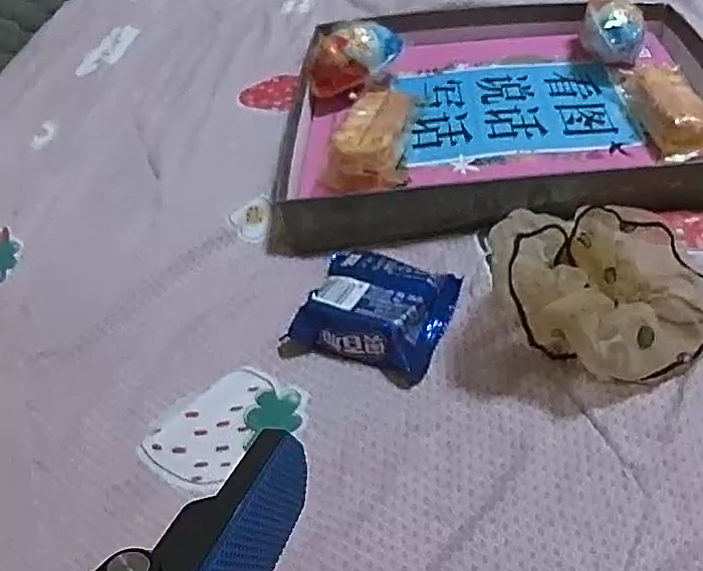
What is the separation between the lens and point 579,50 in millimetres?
452

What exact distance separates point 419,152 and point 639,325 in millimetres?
206

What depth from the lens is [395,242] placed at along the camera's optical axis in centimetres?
35.2

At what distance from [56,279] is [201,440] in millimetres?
168

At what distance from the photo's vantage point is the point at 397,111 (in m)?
0.386

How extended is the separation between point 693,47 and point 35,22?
86.4 centimetres

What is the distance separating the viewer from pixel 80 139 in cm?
47.2

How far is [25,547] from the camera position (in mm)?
243

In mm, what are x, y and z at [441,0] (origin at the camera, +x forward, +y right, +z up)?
(524, 72, 261)

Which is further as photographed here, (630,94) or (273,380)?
(630,94)

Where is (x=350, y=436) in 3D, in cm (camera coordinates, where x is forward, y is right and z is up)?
(26.0, -0.2, -6.3)

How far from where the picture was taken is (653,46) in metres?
0.440

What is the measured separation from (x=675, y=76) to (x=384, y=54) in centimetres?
20.9

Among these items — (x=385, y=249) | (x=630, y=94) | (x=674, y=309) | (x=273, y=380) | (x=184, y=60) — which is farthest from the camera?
(x=184, y=60)

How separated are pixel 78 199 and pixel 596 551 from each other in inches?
15.39

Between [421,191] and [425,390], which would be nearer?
[425,390]

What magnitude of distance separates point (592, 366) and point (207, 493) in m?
0.170

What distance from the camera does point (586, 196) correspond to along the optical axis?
324mm

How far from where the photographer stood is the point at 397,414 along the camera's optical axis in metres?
0.263

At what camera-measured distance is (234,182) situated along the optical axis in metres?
0.401

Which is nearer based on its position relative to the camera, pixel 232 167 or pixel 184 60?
pixel 232 167

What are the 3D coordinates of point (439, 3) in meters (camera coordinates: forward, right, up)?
(0.511, 0.068, 0.252)

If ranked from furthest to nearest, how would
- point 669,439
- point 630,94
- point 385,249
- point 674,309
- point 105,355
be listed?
point 630,94 → point 385,249 → point 105,355 → point 674,309 → point 669,439
